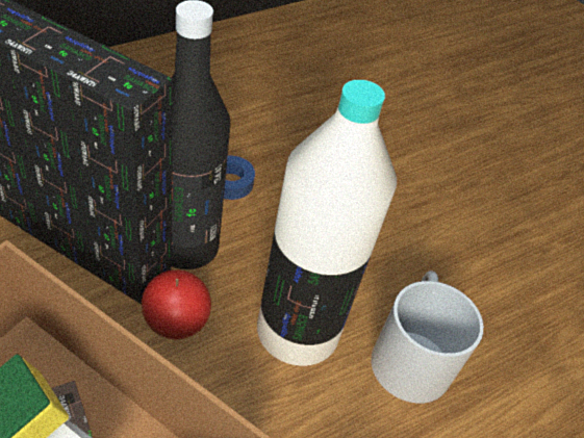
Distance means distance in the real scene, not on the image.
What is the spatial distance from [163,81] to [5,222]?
0.334 m

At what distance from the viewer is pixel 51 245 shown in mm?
726

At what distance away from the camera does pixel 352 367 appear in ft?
2.259

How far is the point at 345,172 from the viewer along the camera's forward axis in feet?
1.636

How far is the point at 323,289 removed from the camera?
22.95 inches

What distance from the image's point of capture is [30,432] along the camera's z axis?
476mm

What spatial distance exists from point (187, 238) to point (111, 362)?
16.2 centimetres

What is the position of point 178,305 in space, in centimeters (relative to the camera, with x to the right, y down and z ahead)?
(-10.9, 8.3, 63.5)

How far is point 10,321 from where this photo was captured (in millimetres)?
647

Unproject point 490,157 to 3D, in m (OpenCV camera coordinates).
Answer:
(0.268, -0.083, 0.940)

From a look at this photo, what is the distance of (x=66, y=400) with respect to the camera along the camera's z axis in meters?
0.575

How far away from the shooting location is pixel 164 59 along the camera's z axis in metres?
0.993

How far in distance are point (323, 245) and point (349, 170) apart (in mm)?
72

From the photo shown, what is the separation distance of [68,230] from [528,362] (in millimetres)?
503

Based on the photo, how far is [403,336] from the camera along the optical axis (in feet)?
2.022

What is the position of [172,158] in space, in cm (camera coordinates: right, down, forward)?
(-11.2, -5.7, 61.7)
